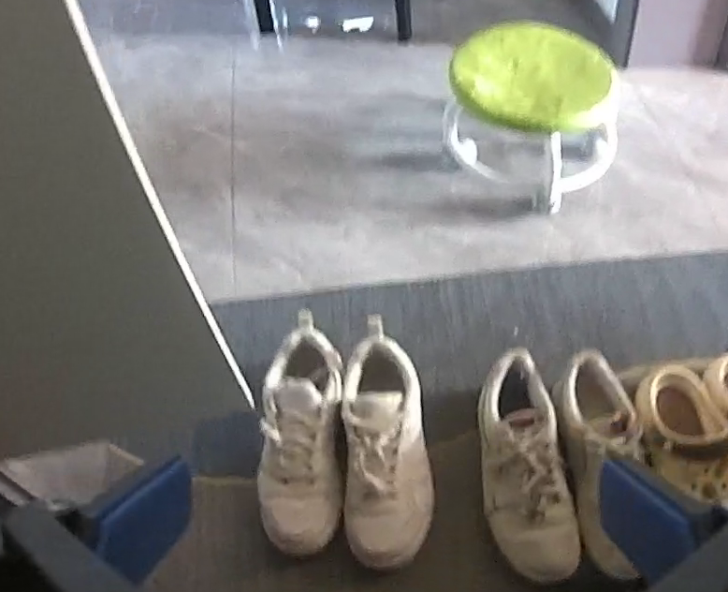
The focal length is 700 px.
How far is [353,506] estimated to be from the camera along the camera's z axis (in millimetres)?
777

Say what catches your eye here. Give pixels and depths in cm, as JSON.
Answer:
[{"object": "green stool", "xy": [532, 84], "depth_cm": 103.0}]

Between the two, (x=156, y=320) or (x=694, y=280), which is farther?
(x=694, y=280)

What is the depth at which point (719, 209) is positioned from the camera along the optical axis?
3.579 feet

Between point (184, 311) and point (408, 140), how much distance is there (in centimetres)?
74.3

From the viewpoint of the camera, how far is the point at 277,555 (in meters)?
0.81

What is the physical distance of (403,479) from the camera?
793 mm

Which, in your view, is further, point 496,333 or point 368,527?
point 496,333

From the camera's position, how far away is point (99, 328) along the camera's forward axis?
576 mm

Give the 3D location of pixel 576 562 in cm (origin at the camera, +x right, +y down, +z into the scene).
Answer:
(24.2, 30.6, 73.5)

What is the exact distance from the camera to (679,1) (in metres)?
1.20

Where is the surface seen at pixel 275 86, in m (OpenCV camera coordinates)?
(-0.181, -0.421, 1.361)

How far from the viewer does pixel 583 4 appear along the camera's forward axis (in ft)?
4.80

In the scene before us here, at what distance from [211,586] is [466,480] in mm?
345

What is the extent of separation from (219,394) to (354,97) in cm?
79.5

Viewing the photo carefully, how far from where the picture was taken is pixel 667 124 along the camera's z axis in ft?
4.00

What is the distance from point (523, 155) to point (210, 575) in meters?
0.83

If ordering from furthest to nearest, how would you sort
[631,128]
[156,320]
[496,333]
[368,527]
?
[631,128] → [496,333] → [368,527] → [156,320]
